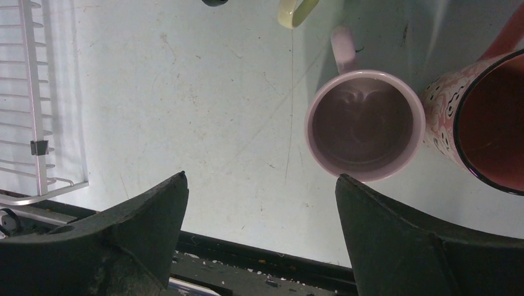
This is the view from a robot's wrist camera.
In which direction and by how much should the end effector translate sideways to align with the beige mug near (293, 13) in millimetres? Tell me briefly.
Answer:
For the beige mug near (293, 13): 26 mm to the right.
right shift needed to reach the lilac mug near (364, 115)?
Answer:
yes
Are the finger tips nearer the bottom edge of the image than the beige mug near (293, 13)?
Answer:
Yes.
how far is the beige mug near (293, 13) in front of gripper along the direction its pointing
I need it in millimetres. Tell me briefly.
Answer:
Around 144 mm forward.
